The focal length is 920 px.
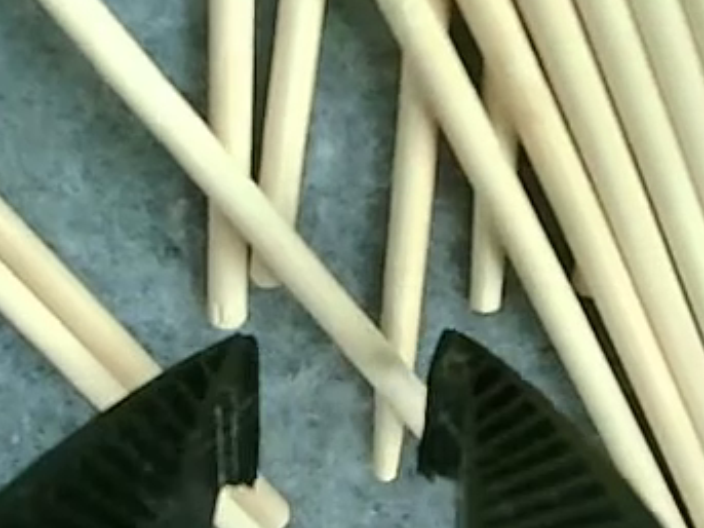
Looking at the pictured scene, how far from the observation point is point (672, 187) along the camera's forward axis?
0.129m

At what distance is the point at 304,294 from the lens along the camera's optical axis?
13.5cm

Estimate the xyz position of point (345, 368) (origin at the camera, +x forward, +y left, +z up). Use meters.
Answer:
(0.145, 0.001, -0.016)

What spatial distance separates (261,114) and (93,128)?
0.92 inches

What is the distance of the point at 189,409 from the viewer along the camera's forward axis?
10.9cm

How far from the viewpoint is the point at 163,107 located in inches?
4.72

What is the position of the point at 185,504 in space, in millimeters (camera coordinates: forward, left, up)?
(101, 18, -26)

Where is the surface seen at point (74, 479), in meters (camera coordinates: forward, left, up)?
(0.097, 0.029, -0.022)

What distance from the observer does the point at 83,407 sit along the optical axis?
147 millimetres

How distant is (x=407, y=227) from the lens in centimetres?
13.2

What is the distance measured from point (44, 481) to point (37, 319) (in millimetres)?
42

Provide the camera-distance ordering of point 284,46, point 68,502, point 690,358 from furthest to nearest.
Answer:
point 690,358, point 284,46, point 68,502

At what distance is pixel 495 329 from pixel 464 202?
0.070 ft

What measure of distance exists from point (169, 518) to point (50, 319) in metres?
0.049

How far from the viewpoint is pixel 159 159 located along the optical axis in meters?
0.128

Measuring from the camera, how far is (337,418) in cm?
14.8

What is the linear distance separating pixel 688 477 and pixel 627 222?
4.6 centimetres

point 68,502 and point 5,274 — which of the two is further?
point 5,274

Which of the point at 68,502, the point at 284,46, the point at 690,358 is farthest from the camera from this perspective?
the point at 690,358

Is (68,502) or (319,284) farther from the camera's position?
(319,284)

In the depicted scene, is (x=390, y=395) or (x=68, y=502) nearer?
(x=68, y=502)

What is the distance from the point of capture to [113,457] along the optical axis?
0.101m
